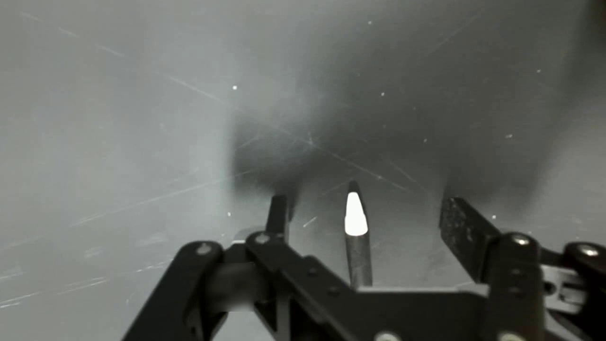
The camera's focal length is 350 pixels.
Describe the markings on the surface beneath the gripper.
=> It has thin, pale scratches and small white specks.
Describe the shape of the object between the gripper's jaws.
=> It is long and thin, with a tapered tip.
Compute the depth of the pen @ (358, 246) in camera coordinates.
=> 175 mm.
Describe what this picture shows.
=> A dark robotic gripper with open jaws is positioned over a scratched grey surface, with a thin dark object with a white tip between the jaws.
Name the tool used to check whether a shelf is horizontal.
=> A spirit level
